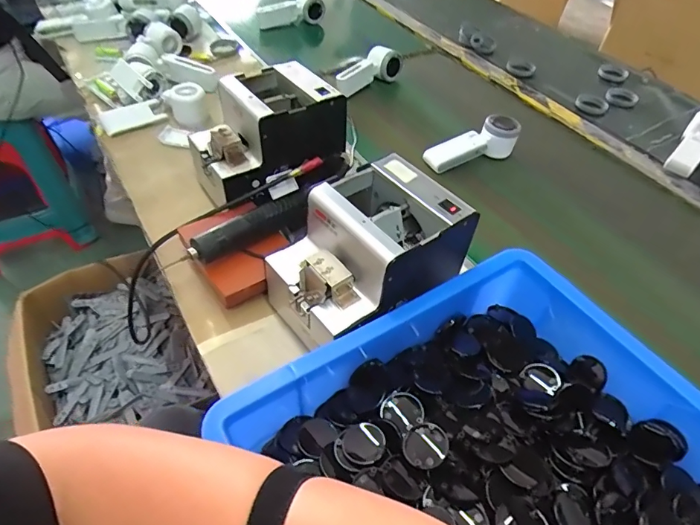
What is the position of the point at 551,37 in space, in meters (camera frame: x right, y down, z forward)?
(0.483, -0.539, 1.106)

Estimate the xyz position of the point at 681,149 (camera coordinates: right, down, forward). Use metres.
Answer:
(0.567, -0.193, 0.790)

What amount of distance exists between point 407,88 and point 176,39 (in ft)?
1.472

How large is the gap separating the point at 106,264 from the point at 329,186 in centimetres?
66.8

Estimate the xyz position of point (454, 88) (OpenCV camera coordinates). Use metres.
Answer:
(0.211, -0.351, 0.933)

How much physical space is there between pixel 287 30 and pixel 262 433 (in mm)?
934

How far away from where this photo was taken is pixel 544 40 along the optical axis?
1092mm

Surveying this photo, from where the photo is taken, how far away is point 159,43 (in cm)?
86.7

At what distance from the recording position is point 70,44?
2.801ft

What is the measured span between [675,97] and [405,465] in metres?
1.009

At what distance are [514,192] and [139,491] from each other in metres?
0.640

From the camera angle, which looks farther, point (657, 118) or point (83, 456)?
point (657, 118)

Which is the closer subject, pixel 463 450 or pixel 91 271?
pixel 463 450

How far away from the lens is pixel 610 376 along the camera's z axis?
1.497ft

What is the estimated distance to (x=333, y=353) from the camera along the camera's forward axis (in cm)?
41.0

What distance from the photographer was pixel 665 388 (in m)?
0.431

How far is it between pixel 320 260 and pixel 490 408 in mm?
212

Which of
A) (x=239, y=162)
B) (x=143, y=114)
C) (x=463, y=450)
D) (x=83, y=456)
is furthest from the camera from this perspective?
(x=143, y=114)

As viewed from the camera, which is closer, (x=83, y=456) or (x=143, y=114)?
(x=83, y=456)

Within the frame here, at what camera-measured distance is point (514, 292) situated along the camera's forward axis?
0.517 meters

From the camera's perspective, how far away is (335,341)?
419 mm

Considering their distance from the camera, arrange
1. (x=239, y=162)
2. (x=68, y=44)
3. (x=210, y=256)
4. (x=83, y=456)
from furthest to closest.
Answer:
(x=68, y=44)
(x=239, y=162)
(x=210, y=256)
(x=83, y=456)

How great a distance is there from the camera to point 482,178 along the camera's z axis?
74.1 centimetres
